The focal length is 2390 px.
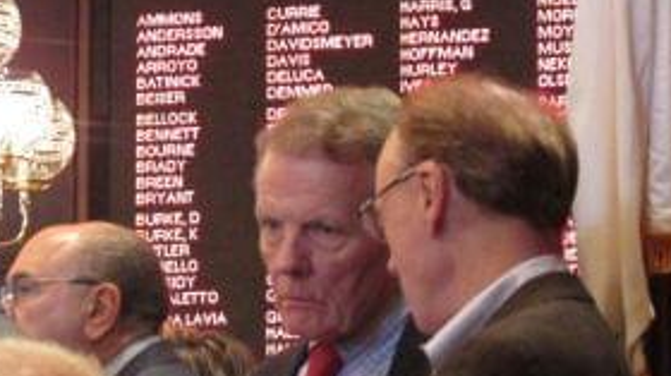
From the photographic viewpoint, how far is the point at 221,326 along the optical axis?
633 centimetres

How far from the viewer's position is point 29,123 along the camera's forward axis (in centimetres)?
604

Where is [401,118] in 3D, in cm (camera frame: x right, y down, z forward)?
(7, -7, 241)

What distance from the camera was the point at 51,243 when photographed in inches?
151

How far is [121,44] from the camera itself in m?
6.64

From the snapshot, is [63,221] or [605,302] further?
[63,221]

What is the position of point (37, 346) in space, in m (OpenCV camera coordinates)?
(-0.26, 0.14, 2.10)

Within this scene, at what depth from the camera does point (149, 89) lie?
258 inches

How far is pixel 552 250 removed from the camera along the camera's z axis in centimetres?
238

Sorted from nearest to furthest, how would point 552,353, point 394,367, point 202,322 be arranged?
point 552,353 → point 394,367 → point 202,322

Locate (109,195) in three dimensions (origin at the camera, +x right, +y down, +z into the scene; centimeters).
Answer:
(-62, 2, 658)

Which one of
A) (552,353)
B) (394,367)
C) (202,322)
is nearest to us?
(552,353)

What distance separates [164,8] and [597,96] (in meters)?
3.63

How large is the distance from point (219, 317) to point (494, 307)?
4.03 m

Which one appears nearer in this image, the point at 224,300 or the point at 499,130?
the point at 499,130

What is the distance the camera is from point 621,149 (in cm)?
301

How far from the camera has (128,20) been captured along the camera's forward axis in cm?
664

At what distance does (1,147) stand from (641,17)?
3252 millimetres

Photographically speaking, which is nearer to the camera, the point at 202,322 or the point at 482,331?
the point at 482,331

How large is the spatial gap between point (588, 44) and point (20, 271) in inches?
46.4

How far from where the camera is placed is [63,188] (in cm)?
667

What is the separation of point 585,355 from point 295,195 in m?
0.62

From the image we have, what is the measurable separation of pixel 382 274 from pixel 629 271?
0.34 metres
